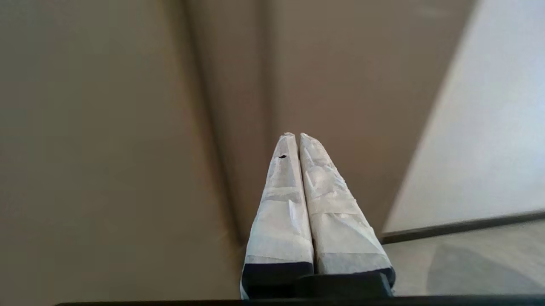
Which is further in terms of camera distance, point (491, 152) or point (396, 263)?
point (396, 263)

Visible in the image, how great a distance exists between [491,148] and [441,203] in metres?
0.188

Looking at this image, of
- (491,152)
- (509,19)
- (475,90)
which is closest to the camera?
(509,19)

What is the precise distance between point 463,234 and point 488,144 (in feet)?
1.272

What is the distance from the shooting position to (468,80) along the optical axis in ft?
1.629

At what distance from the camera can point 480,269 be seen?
75.9cm

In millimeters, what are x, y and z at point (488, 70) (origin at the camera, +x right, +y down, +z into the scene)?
(377, -151, 482)

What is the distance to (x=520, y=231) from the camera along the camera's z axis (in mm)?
837

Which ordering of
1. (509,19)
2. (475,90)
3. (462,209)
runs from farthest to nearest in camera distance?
(462,209) > (475,90) > (509,19)

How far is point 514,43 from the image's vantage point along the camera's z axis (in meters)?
0.453

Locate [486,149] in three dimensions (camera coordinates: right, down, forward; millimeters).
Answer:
(458, -15, 591)

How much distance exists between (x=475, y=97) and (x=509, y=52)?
0.085m

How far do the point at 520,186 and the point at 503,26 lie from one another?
1.336 ft

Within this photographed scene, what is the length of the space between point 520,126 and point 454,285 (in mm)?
441

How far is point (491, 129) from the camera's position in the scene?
557mm

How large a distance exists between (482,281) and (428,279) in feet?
0.460

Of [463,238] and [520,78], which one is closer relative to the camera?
[520,78]

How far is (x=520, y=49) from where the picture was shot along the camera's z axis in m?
0.457

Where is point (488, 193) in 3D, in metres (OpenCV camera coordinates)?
(0.527, 0.089, 0.673)

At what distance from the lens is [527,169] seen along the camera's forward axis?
614 millimetres

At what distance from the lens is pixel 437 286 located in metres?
0.729

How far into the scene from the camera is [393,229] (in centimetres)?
80.6

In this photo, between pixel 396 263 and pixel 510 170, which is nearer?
pixel 510 170
